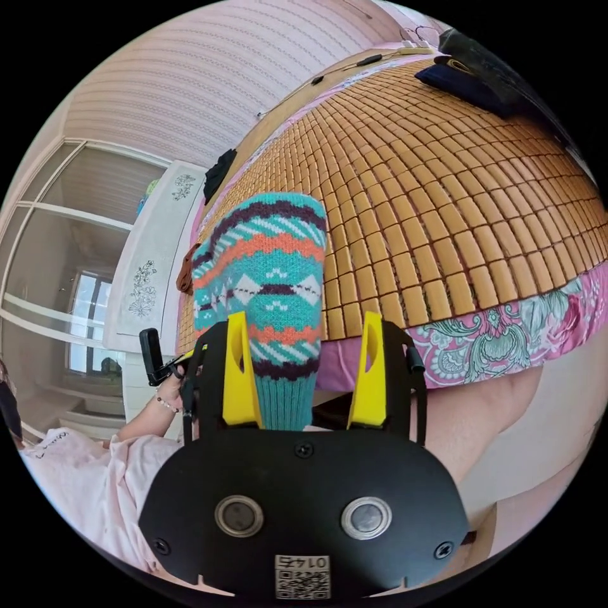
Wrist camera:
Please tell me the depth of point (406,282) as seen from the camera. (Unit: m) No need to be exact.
~0.17 m
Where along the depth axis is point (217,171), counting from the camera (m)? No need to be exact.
~1.12 m
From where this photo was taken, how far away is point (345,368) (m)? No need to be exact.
~0.22 m
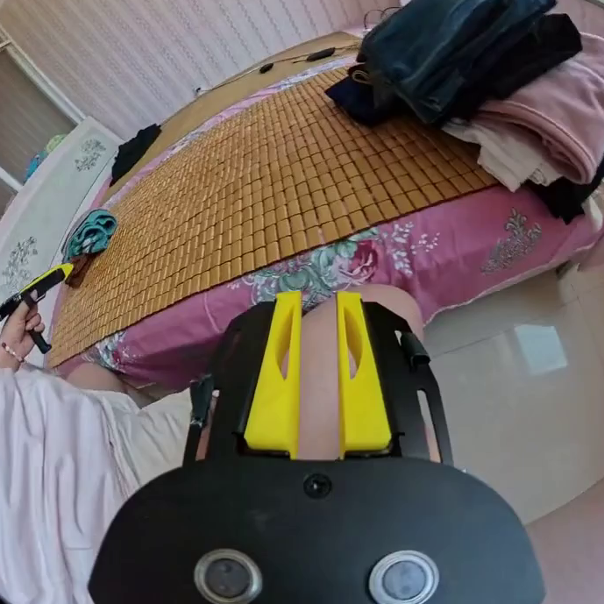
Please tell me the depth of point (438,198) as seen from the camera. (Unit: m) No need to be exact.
~0.31 m
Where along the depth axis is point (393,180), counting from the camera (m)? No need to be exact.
~0.36 m
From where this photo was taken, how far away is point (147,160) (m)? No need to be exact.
~1.10 m
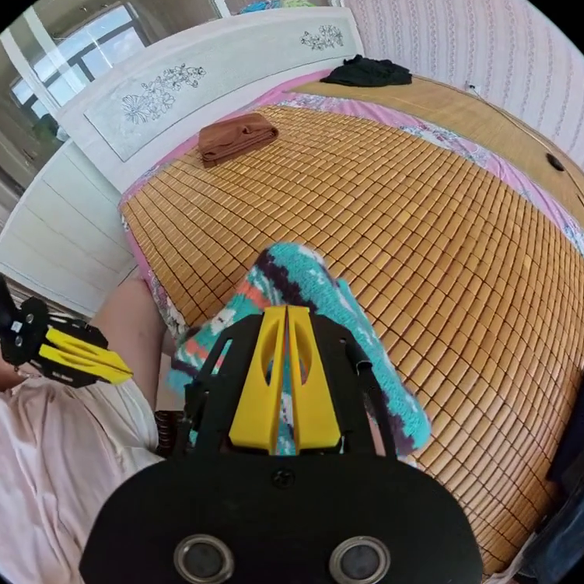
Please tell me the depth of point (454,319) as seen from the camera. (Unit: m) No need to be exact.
~0.30 m
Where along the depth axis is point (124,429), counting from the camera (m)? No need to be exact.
~0.25 m
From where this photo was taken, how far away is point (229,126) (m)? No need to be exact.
~0.62 m
